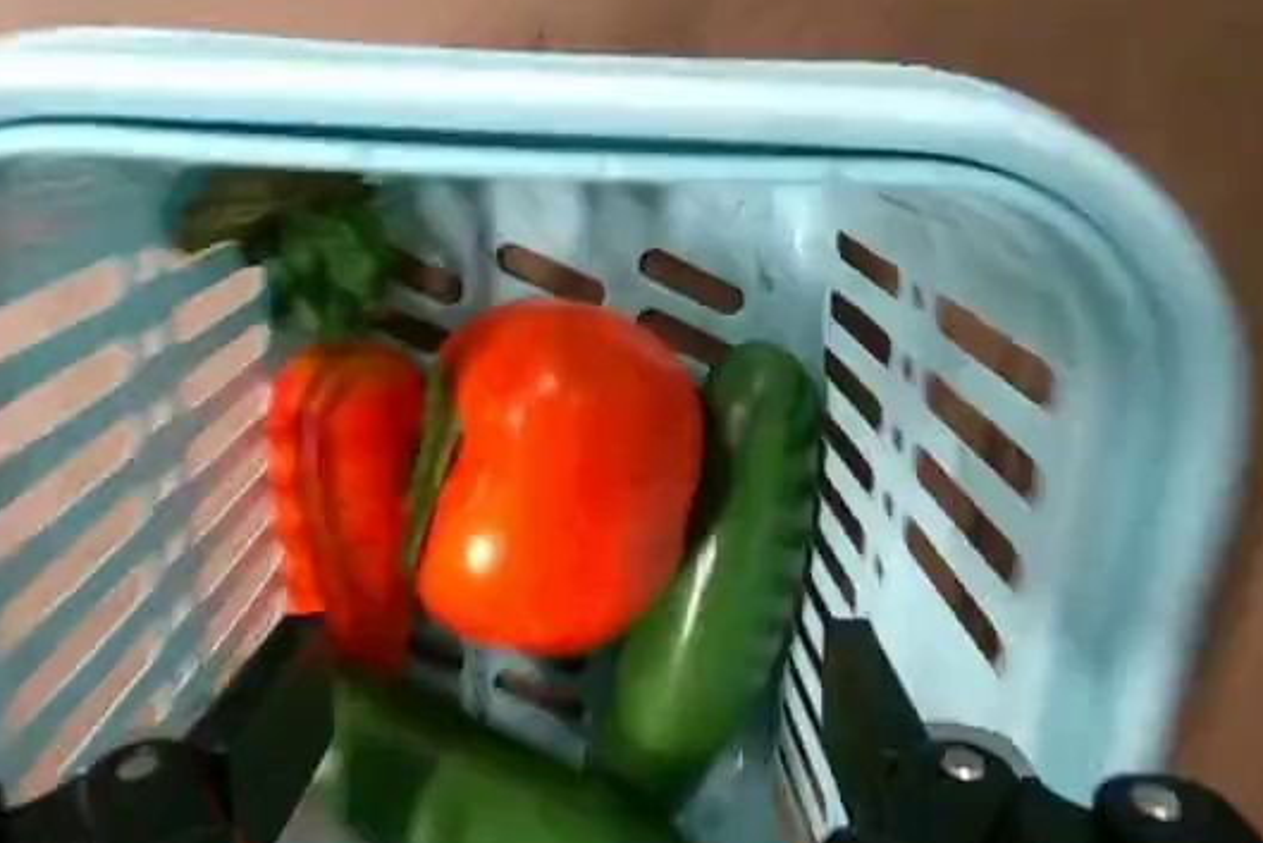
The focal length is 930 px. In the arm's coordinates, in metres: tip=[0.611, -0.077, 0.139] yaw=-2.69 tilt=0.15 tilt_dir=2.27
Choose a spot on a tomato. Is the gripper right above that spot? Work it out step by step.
Tomato: pixel (557, 474)
Going straight down, the gripper lands at: (586, 500)
Offset right in the image: about -0.007 m
Offset up in the image: about 0.007 m
Image right, in the arm's axes = (cos(yaw), sin(yaw)) = (cos(-2.69), sin(-2.69)) = (-0.900, -0.436)
Image up, in the arm's axes = (-sin(yaw), cos(yaw)) = (0.436, -0.900)
Move = offset right * image right + offset up * image up = -0.007 * (-0.900, -0.436) + 0.007 * (0.436, -0.900) = (0.009, -0.003) m
Target = tip + move = (0.611, -0.077) + (0.009, -0.003) = (0.620, -0.080) m
Length of the move = sqrt(0.009^2 + (-0.003)^2) = 0.009 m
Lined up (within 0.02 m)? 0.009 < 0.02, so yes
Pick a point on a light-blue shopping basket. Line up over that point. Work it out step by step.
Light-blue shopping basket: pixel (581, 94)
Going straight down, the gripper lands at: (586, 500)
Offset right in the image: about 0.002 m
Offset up in the image: about 0.090 m
Image right, in the arm's axes = (cos(yaw), sin(yaw)) = (cos(-2.69), sin(-2.69)) = (-0.900, -0.436)
Image up, in the arm's axes = (-sin(yaw), cos(yaw)) = (0.436, -0.900)
Move = offset right * image right + offset up * image up = 0.002 * (-0.900, -0.436) + 0.090 * (0.436, -0.900) = (0.037, -0.082) m
Target = tip + move = (0.611, -0.077) + (0.037, -0.082) = (0.648, -0.159) m
Length of the move = sqrt(0.037^2 + (-0.082)^2) = 0.090 m
Lined up already (within 0.02 m)? 0.090 >= 0.02, so no
